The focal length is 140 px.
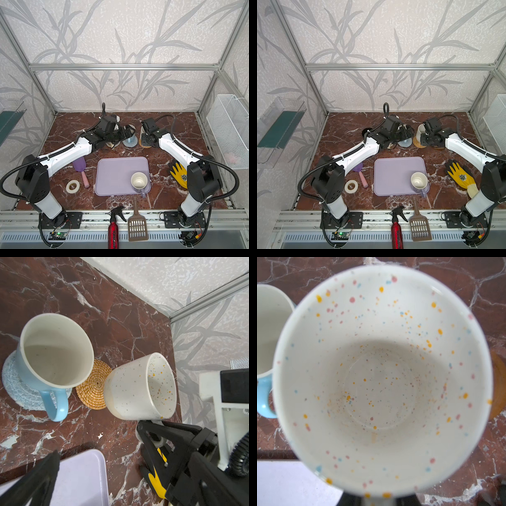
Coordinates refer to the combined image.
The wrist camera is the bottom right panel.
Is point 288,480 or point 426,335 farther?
point 288,480

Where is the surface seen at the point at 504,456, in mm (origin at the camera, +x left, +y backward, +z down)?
(-174, -205, 100)

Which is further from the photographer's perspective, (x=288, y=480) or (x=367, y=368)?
(x=288, y=480)

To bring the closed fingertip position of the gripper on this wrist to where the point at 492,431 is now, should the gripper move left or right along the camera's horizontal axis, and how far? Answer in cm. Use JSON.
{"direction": "right", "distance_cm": 16.5}

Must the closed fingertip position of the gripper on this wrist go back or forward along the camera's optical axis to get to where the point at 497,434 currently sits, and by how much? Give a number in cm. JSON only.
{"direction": "forward", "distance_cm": 11.5}

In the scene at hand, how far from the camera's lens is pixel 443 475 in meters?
0.052

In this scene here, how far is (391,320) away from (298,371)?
0.197 ft

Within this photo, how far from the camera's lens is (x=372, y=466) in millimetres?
66

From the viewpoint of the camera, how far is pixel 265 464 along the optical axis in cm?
22.0

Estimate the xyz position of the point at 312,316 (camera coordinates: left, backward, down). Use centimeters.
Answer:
(3.1, -6.3, -2.8)

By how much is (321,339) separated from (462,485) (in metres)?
0.254

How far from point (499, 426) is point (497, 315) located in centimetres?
15.6

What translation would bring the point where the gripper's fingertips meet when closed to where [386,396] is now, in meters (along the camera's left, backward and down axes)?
(-0.009, -0.041, -0.037)

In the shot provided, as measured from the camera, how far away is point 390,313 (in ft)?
0.271

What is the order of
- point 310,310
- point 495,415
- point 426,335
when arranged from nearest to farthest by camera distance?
point 310,310
point 426,335
point 495,415

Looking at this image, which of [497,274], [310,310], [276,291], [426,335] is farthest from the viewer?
[497,274]

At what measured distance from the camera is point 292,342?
0.195 ft

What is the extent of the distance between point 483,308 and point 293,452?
36.9 cm

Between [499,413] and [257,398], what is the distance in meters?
0.290

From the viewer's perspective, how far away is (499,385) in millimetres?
204

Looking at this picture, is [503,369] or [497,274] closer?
[503,369]

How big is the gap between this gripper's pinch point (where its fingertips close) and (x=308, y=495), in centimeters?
19.7

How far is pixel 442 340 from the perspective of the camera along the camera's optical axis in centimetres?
7.7

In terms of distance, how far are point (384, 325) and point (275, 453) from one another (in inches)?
10.37

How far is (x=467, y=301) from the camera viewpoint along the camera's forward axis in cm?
22.8

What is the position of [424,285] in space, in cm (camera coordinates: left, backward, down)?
(-1.9, -6.2, -3.9)

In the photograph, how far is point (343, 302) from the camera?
0.226ft
